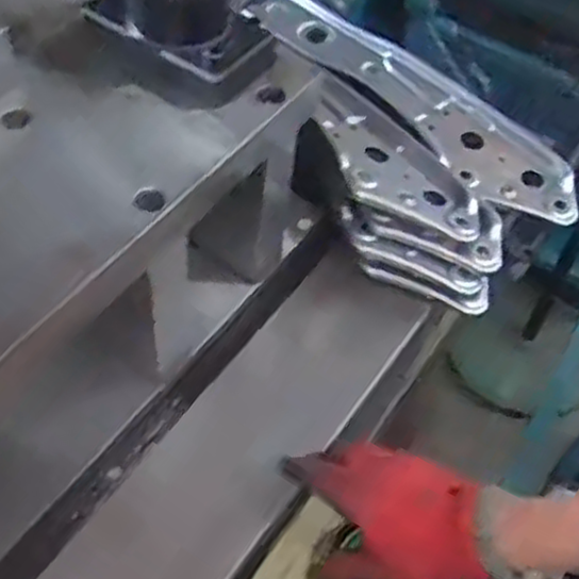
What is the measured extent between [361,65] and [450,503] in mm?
567

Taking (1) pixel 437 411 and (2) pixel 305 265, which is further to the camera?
(1) pixel 437 411

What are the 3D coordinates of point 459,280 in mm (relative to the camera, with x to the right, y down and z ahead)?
(158, -8, 755)

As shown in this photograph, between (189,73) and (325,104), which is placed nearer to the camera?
(189,73)

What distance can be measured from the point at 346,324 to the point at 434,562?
354mm

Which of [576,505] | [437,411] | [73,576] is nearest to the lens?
[576,505]

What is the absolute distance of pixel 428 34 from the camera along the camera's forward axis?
199.6 centimetres

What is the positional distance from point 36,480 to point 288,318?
30.0 centimetres

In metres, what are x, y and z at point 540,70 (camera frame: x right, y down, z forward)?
(0.591, -0.516, 1.915)

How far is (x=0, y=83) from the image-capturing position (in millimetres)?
541

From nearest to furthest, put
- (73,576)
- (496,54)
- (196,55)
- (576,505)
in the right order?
(576,505)
(196,55)
(73,576)
(496,54)

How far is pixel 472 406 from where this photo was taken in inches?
81.51

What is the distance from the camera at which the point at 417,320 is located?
2.717 feet

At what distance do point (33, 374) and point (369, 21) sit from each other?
1704 mm

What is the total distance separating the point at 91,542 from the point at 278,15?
63.2cm

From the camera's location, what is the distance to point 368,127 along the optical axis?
83.8 cm

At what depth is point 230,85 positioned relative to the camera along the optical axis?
1.932 feet

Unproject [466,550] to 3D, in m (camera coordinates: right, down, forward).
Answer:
(0.110, 0.162, 0.502)

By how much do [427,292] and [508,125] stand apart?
0.235 metres

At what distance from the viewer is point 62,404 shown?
23.83 inches

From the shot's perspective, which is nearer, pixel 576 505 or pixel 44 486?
pixel 576 505

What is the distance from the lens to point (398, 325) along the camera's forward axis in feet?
2.740

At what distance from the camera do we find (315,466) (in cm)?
57.2
